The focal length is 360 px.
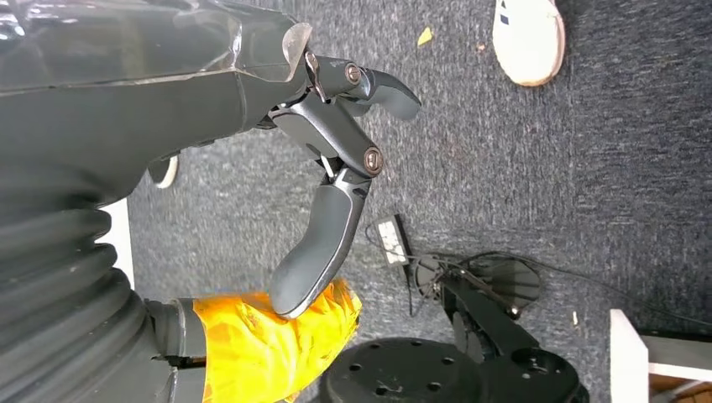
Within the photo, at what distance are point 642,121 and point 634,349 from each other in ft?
1.17

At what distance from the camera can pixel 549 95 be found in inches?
25.16

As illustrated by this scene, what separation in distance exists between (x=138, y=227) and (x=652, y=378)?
1403 mm

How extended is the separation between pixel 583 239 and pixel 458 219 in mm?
221

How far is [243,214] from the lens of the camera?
1.02 m

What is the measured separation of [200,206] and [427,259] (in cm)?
71.4

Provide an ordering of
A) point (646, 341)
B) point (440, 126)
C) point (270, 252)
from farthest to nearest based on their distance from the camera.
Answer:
point (270, 252), point (440, 126), point (646, 341)

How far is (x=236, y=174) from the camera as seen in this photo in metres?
1.01

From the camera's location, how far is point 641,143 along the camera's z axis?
23.04 inches

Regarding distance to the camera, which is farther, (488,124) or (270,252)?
(270,252)

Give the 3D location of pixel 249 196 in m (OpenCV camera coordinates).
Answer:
(-0.296, -0.008, 0.999)

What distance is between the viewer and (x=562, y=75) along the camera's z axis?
62.7 cm

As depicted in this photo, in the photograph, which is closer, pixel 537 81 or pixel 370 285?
pixel 537 81

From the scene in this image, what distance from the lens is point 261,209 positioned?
3.224ft

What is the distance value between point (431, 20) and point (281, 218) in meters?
0.58

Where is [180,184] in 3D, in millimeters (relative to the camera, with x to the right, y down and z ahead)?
(-547, -46, 1120)

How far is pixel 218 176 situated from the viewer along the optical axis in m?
1.04

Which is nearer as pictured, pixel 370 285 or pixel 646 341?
pixel 646 341

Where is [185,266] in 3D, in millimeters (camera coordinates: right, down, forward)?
(-542, 215, 1143)

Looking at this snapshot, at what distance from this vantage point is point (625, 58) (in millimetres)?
586

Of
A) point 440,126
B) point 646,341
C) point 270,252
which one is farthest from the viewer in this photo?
point 270,252

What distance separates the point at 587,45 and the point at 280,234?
2.544ft

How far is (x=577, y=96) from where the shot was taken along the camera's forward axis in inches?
24.40
